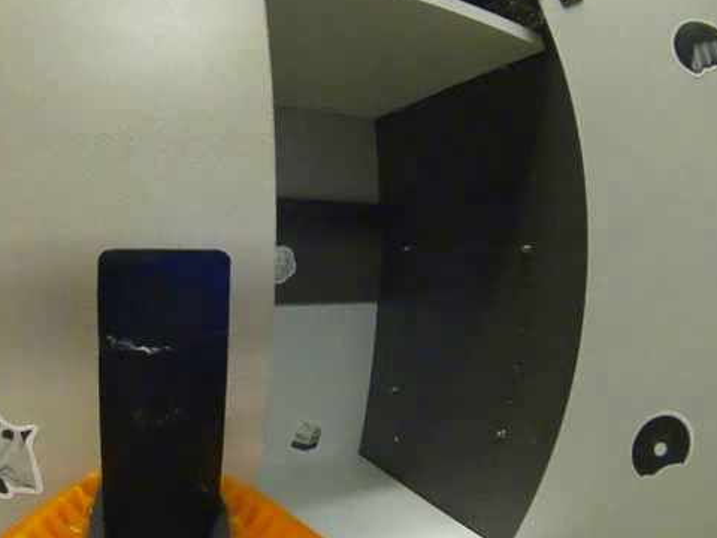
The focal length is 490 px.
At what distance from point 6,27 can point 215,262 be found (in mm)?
113

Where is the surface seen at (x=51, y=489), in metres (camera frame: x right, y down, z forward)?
(-0.092, 0.085, 0.117)

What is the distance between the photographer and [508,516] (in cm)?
23.9

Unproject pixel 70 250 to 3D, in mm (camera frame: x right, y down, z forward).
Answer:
(-81, -6, 119)

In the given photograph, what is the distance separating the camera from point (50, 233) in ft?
0.378

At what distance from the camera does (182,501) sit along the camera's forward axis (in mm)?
104

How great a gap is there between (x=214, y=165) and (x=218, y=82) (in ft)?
0.104

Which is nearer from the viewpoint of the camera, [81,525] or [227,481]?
[81,525]

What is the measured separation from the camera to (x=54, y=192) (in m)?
0.115

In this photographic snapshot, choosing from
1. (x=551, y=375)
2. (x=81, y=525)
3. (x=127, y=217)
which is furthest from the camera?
(x=551, y=375)

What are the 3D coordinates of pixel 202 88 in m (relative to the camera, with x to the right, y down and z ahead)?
(-0.045, -0.065, 0.135)

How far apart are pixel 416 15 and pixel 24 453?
10.82 inches

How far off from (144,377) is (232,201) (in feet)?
0.223

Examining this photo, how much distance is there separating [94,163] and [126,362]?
0.070 metres

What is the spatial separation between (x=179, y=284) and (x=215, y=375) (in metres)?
0.026

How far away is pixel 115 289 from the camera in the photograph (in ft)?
0.309

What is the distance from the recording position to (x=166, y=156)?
13.1cm

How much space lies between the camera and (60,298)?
0.385 feet

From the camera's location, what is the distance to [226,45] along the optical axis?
0.139 meters

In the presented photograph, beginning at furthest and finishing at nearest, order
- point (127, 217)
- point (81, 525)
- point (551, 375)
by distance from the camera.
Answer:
1. point (551, 375)
2. point (127, 217)
3. point (81, 525)

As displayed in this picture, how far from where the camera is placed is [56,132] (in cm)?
11.4

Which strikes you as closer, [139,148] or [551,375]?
[139,148]

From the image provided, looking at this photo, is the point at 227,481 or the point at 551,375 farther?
the point at 551,375
